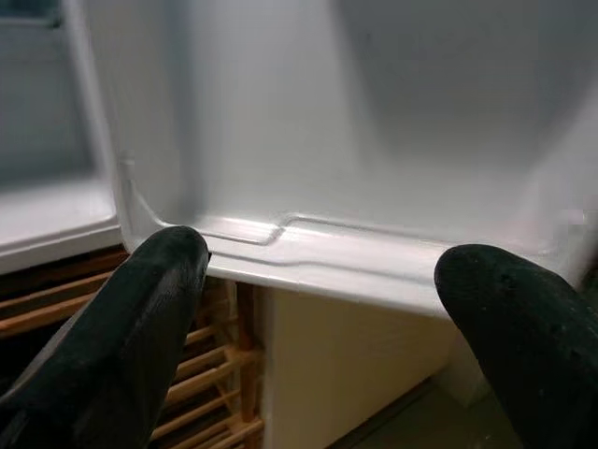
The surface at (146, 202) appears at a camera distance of 291 mm.
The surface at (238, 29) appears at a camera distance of 239 mm.
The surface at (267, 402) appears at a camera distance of 615 mm.
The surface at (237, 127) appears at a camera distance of 266 mm.
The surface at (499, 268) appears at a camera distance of 77 mm.
